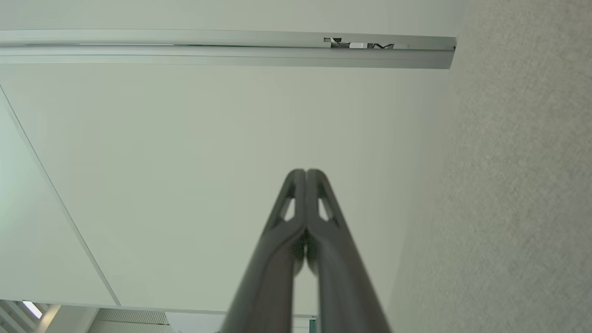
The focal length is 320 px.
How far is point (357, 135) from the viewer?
759 mm

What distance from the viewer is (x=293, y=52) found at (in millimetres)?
668

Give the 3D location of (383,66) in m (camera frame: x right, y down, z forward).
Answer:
(0.181, -0.208, 0.659)

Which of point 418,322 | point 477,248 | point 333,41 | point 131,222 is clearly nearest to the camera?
point 477,248

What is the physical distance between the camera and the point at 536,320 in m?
0.20

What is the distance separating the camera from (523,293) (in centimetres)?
20.9

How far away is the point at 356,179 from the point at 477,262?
1.863ft

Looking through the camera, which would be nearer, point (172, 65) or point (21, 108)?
point (172, 65)

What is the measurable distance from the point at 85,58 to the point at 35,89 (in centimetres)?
18.0

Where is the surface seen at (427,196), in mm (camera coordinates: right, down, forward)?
(175, 40, 423)

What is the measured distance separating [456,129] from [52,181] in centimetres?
106.8

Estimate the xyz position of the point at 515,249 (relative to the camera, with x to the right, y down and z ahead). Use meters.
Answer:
(0.154, 0.058, 0.217)

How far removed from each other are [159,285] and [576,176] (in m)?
1.29

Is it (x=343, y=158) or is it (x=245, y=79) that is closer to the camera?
(x=245, y=79)

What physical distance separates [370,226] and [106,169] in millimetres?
755

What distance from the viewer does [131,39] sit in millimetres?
687

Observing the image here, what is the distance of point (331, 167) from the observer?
81.7 cm

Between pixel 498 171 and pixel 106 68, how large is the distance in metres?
0.79

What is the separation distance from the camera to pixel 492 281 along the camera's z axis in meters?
0.25

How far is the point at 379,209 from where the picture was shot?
891 mm

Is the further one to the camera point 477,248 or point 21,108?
point 21,108

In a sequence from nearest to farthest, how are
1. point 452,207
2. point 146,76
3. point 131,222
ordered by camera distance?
point 452,207
point 146,76
point 131,222

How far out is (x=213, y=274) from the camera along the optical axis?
1135 mm
